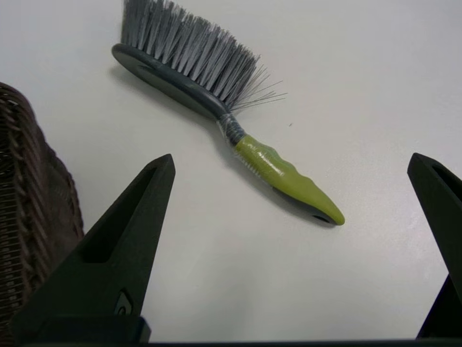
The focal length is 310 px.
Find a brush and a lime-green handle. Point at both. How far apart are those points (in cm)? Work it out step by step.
Brush: at (176, 49), depth ≈ 29.0 cm
Lime-green handle: at (296, 187), depth ≈ 27.0 cm
Difference across the image ≈ 16.9 cm
Depth difference = 29.0 − 27.0 = 2.0 cm
Distance = √(difference across the image² + depth difference²) = √(16.9² + 2.0²) = 17.0 cm
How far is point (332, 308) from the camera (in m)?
0.27
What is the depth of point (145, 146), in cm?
31.1
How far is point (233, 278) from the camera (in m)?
0.28
